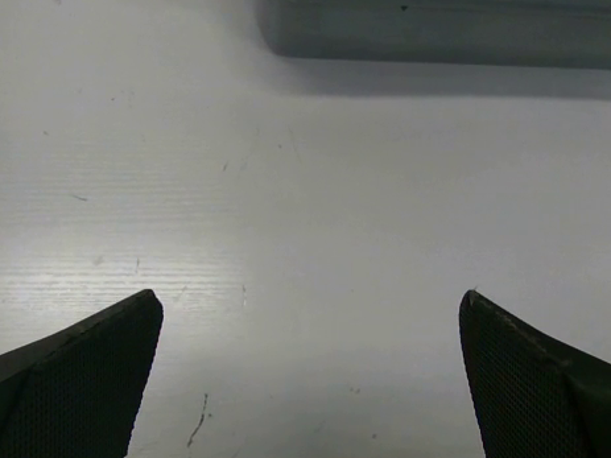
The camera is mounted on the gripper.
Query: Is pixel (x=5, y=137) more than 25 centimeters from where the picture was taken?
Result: yes
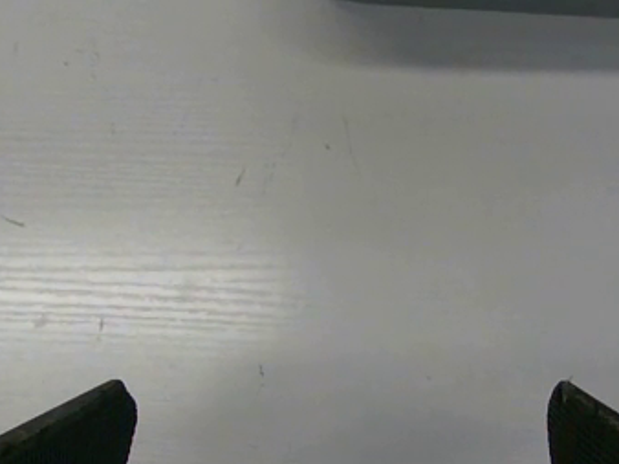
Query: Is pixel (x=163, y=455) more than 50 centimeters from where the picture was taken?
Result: no
